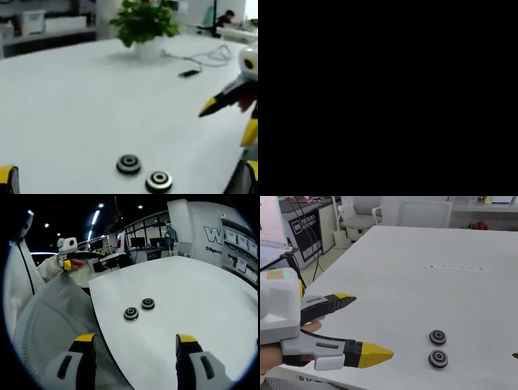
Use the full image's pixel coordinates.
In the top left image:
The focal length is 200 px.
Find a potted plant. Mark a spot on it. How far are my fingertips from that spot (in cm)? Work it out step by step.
Where the fingertips would meet: pixel (134, 168), depth ≈ 11.6 cm
Potted plant: pixel (143, 22), depth ≈ 92.9 cm
Ahead = object depth − fingertip depth = 92.9 − 11.6 = 81.3 cm
Right of the fingertips ≈ 6.5 cm
Down from the fingertips ≈ -30.7 cm
Total distance = √(ahead² + right² + down²) = √(81.3² + 6.5² + (-30.7)²) = 87.1 cm
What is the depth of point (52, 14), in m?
2.733
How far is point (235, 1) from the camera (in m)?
4.603
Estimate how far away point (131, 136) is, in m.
0.436
